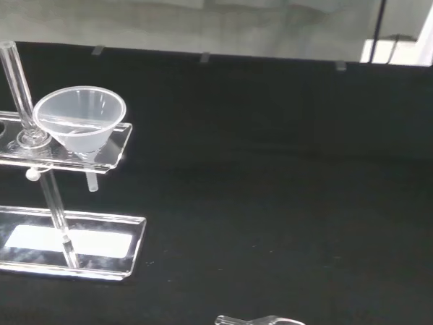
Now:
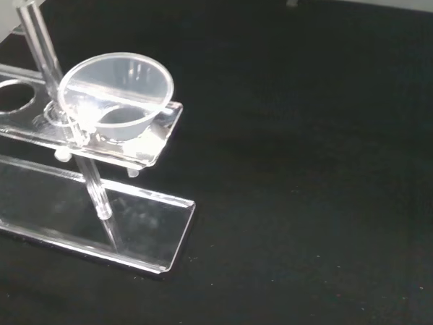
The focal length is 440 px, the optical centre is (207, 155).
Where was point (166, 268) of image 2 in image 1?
[127, 274]
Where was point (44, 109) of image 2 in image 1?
[16, 137]
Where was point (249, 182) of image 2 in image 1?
[190, 198]
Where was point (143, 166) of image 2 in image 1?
[106, 169]
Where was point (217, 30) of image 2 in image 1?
[146, 84]
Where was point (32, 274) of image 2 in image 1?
[2, 297]
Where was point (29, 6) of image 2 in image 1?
[9, 49]
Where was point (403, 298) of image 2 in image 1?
[324, 267]
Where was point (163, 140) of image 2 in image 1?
[121, 149]
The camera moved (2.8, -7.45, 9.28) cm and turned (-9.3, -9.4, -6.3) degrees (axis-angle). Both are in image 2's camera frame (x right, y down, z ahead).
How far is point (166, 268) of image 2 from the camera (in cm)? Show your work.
Same point in image 1: (127, 274)
Lens distortion: small
Without the rotation = (127, 274) rotated by (9.3, 9.4, 6.3) degrees = (193, 193)
Shift in y = 193 - 268 = -75 px
Pixels from centre = 193 - 155 = 38 px
Depth = (focal length * move down - pixels from centre * move ahead) / shift = (440 * (-7.45) - 38 * 9.28) / (-75) = (-3278 - 352.64) / (-75) = -3630.64 / (-75) = 48.4 cm
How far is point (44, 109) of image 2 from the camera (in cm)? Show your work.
Same point in image 1: (16, 137)
Lens distortion: small
Without the rotation = (16, 137) rotated by (9.3, 9.4, 6.3) degrees = (100, 51)
Shift in y = 51 - 109 = -58 px
Pixels from centre = 51 - 155 = -104 px
Depth = (focal length * move down - pixels from centre * move ahead) / shift = (440 * (-7.45) - (-104) * 9.28) / (-58) = (-3278 - (-965.12)) / (-58) = -2312.88 / (-58) = 39.9 cm
